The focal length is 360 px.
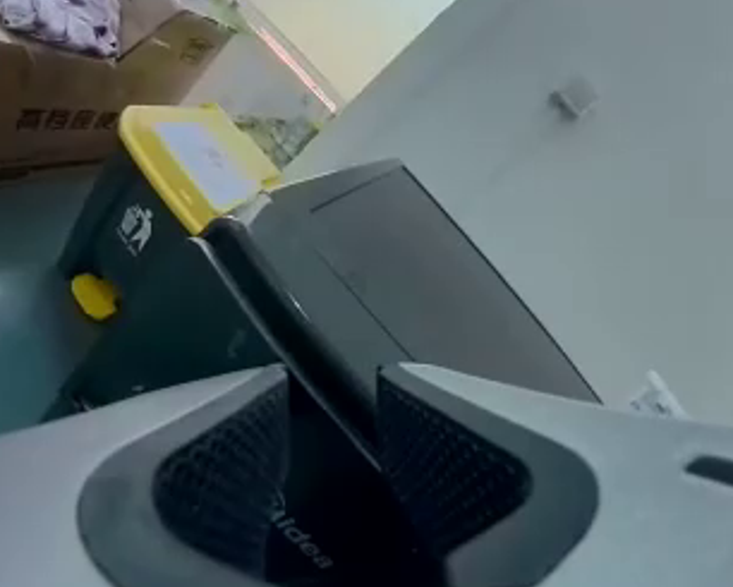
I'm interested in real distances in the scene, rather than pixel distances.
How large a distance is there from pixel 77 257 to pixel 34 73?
43.5 centimetres

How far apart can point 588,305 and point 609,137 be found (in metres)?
0.46

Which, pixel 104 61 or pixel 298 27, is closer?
pixel 104 61

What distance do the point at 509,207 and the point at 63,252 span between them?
44.11 inches

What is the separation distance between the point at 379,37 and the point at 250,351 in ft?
4.02

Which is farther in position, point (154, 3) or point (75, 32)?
point (154, 3)

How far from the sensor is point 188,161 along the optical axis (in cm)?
57.9

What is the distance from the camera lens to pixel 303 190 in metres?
0.16

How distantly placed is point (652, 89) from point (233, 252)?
1.07 metres

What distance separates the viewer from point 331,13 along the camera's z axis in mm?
981

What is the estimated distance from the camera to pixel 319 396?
0.400 ft

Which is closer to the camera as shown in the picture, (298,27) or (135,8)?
(135,8)

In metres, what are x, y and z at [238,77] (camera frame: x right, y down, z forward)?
(-0.481, -0.796, 1.133)

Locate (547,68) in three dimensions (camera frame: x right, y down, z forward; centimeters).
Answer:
(45.6, -51.3, 71.9)

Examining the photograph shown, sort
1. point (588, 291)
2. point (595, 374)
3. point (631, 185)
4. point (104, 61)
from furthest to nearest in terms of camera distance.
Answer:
point (595, 374), point (588, 291), point (631, 185), point (104, 61)

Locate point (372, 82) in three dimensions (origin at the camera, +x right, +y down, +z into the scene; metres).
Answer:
(0.023, -0.504, 0.772)

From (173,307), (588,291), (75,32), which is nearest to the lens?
(173,307)

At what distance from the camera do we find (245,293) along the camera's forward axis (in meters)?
0.12

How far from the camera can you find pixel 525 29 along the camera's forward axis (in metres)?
0.68

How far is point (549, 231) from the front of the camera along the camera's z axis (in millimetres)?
898

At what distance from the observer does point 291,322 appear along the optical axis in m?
0.12

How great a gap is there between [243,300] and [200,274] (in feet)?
0.06

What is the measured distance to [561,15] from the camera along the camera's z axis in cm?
65.3
